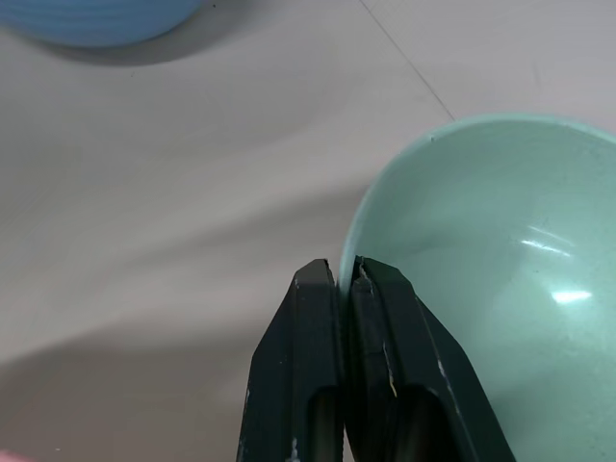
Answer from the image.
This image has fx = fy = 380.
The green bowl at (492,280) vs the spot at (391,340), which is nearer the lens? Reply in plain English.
Of the green bowl at (492,280) and the spot at (391,340), nearest the camera position is the spot at (391,340).
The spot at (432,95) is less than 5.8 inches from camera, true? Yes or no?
No.
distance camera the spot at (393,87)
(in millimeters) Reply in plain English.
From the viewpoint of this photo, the spot at (393,87) is 219 millimeters away.
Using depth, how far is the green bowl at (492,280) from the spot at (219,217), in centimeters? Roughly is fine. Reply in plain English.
The straight-line distance between the green bowl at (492,280) and the spot at (219,217) is 11 centimeters.
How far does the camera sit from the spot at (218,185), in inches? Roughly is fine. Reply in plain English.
The spot at (218,185) sits 7 inches from the camera.
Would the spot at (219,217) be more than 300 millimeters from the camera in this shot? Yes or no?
No.
